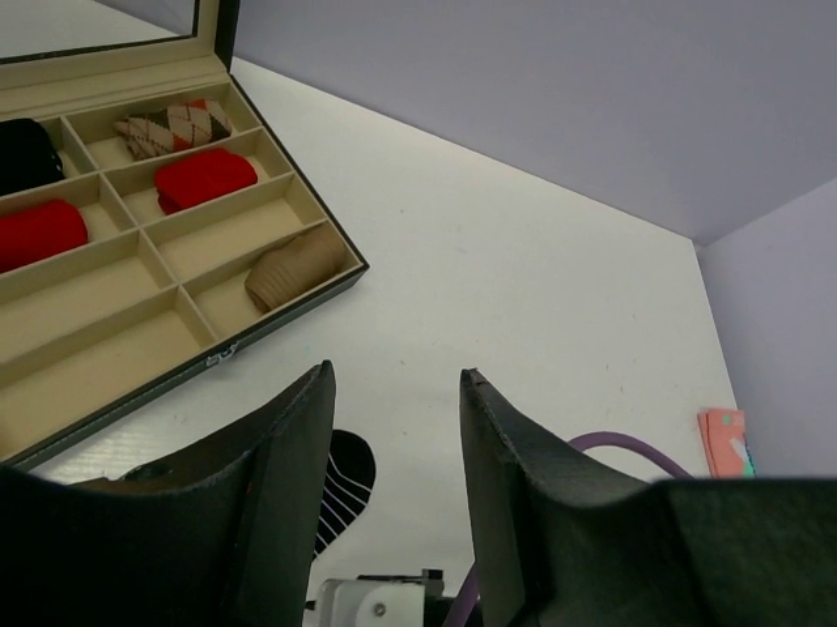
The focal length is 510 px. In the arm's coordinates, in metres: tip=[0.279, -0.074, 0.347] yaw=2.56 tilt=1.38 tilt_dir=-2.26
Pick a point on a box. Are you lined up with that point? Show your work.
Box: at (118, 319)
Spot straight below the gripper: (206, 501)
Gap right in the picture ≈ -0.096 m
Gap up in the picture ≈ 0.126 m
Picture right, in the arm's axes = (cos(yaw), sin(yaw)) = (cos(2.56), sin(2.56)) = (-0.836, 0.549)
Picture up, in the arm's axes = (-sin(yaw), cos(yaw)) = (-0.549, -0.836)
Move = gap right × picture right + gap up × picture up = -0.096 × (-0.836, 0.549) + 0.126 × (-0.549, -0.836) = (0.011, -0.158) m
New position = tip + move = (0.279, -0.074) + (0.011, -0.158) = (0.290, -0.232) m
Length of the move = √(0.011² + (-0.158)²) = 0.158 m
Lined up (within 0.02 m)? 0.158 ≥ 0.02, so no
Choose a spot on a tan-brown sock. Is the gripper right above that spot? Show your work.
Tan-brown sock: at (289, 271)
Spot straight below the gripper: (206, 501)
Gap right in the picture ≈ 0.026 m
Gap up in the picture ≈ 0.197 m
Picture right, in the arm's axes = (cos(yaw), sin(yaw)) = (cos(2.56), sin(2.56)) = (-0.836, 0.549)
Picture up, in the arm's axes = (-sin(yaw), cos(yaw)) = (-0.549, -0.836)
Move = gap right × picture right + gap up × picture up = 0.026 × (-0.836, 0.549) + 0.197 × (-0.549, -0.836) = (-0.130, -0.150) m
New position = tip + move = (0.279, -0.074) + (-0.130, -0.150) = (0.149, -0.224) m
Length of the move = √((-0.130)² + (-0.150)²) = 0.198 m
Lined up (within 0.02 m)? 0.198 ≥ 0.02, so no
